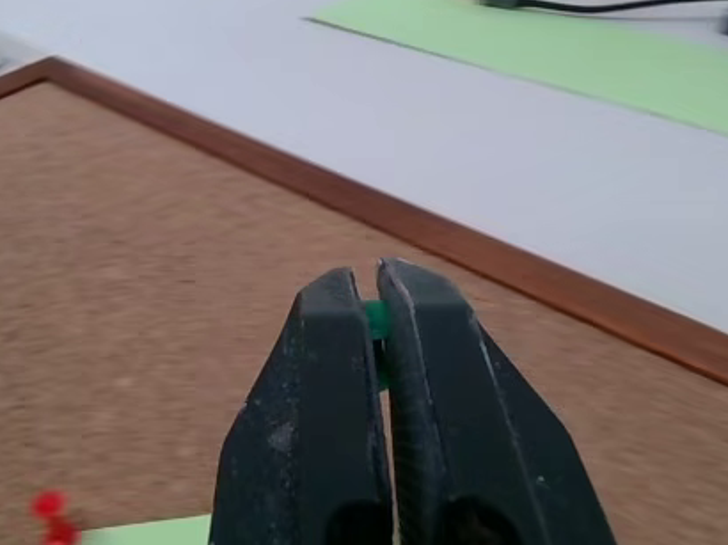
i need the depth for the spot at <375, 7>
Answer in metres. 0.417 meters
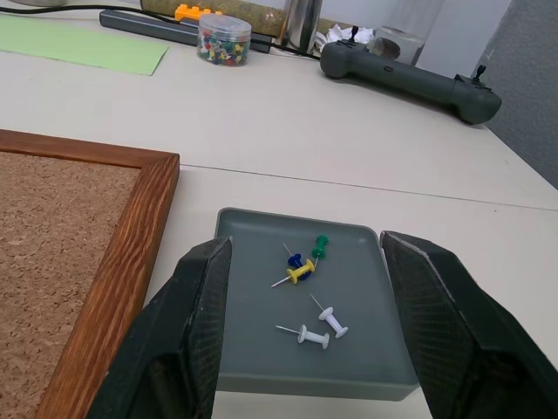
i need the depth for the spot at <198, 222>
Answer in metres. 0.193 meters
